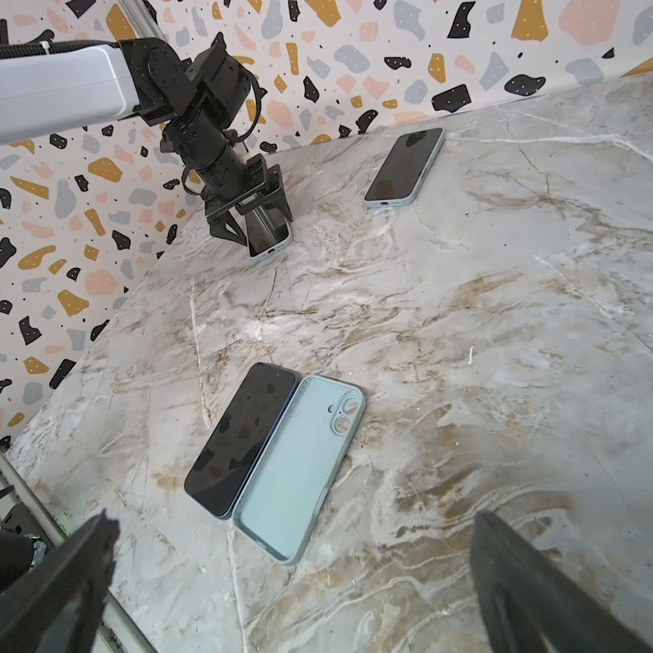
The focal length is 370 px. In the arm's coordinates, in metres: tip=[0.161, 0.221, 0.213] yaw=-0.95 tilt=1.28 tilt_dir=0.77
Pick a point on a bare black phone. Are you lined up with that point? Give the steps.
Bare black phone: at (222, 468)
Spot straight below the gripper: (440, 629)
Error right in the image ≈ -0.172 m
Error up in the image ≈ 0.128 m
Image right, in the arm's axes = (cos(yaw), sin(yaw)) = (cos(-0.95), sin(-0.95)) = (0.582, -0.813)
Image up, in the arm's axes = (-sin(yaw), cos(yaw)) = (0.813, 0.582)
Move = error right · image right + error up · image up = -0.172 · (0.582, -0.813) + 0.128 · (0.813, 0.582) = (0.004, 0.214) m
Target = tip + move = (0.161, 0.221) + (0.004, 0.214) = (0.165, 0.435) m
Length of the move = √(0.004² + 0.214²) = 0.214 m
Lined up (within 0.02 m)? 0.214 ≥ 0.02, so no
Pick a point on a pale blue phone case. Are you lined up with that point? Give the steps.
Pale blue phone case: at (295, 472)
Spot straight below the gripper: (440, 629)
Error right in the image ≈ -0.094 m
Error up in the image ≈ 0.109 m
Image right, in the arm's axes = (cos(yaw), sin(yaw)) = (cos(-0.95), sin(-0.95)) = (0.582, -0.813)
Image up, in the arm's axes = (-sin(yaw), cos(yaw)) = (0.813, 0.582)
Move = error right · image right + error up · image up = -0.094 · (0.582, -0.813) + 0.109 · (0.813, 0.582) = (0.034, 0.140) m
Target = tip + move = (0.161, 0.221) + (0.034, 0.140) = (0.195, 0.361) m
Length of the move = √(0.034² + 0.140²) = 0.144 m
Lined up (within 0.02 m)? 0.144 ≥ 0.02, so no
